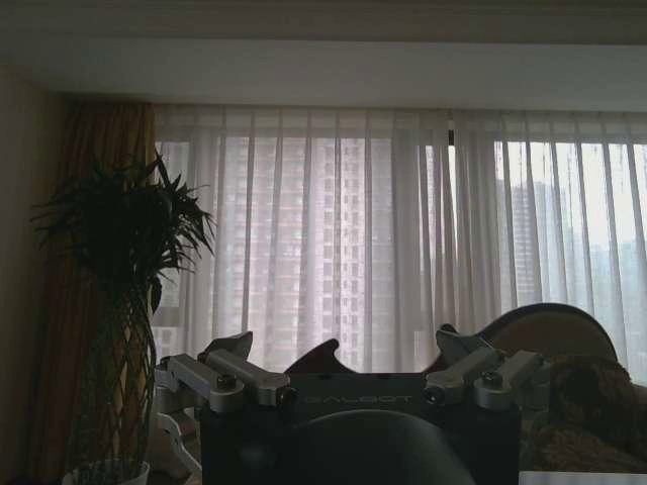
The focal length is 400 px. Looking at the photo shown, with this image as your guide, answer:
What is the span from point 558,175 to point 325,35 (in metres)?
1.845

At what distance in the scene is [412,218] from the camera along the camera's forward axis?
2.579 m

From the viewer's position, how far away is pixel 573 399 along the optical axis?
5.176 feet

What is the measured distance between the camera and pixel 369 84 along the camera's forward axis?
2.219 meters

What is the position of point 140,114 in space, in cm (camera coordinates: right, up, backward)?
(-116.5, 83.2, -248.7)

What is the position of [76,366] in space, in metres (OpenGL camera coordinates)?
(-1.412, -0.675, -2.237)

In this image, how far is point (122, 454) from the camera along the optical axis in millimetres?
2170

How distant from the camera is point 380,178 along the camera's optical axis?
102.77 inches

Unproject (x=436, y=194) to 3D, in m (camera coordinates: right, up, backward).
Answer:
(0.722, 0.345, -2.613)

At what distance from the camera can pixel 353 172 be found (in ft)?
8.567

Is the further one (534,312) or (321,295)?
(321,295)

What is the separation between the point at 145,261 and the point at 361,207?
1352mm

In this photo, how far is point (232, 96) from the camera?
7.866ft

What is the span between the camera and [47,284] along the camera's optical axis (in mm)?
2316

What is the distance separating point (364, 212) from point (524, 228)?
1054 millimetres

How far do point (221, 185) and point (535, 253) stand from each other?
2079mm

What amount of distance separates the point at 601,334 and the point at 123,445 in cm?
256.9

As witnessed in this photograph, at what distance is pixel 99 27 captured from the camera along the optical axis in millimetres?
1775

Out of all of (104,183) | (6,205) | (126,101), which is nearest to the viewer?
(104,183)

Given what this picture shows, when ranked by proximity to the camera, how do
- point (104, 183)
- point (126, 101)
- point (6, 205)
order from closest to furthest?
point (104, 183)
point (6, 205)
point (126, 101)

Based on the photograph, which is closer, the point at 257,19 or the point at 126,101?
the point at 257,19

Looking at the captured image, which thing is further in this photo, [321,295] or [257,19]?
[321,295]

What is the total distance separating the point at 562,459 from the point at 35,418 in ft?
8.464
